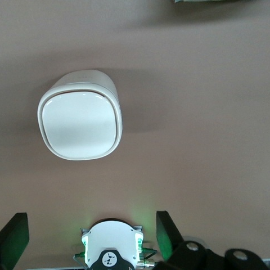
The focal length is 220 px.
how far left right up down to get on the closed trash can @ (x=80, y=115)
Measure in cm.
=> Left 3.3 cm, up 6.0 cm
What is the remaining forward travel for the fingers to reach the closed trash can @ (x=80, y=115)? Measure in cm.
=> 18.7 cm
